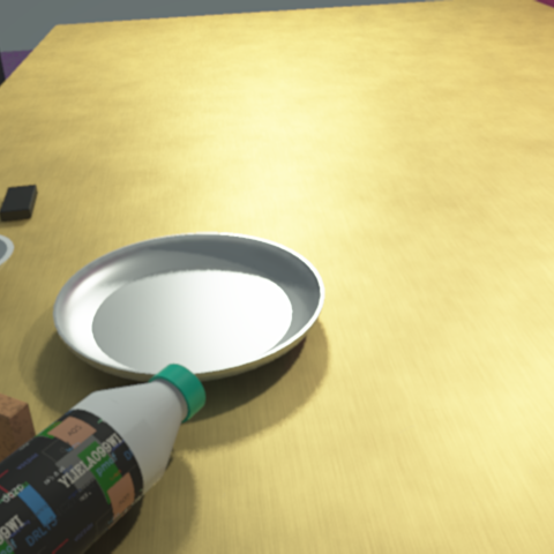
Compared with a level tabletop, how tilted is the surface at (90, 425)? About 10 deg
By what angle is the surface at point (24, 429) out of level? About 90 deg
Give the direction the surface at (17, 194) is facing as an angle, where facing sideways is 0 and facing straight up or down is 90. About 90 deg
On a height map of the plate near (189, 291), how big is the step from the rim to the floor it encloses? About 1.8 cm
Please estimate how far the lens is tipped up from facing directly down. About 60 deg
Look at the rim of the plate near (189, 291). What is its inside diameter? About 18.1 cm
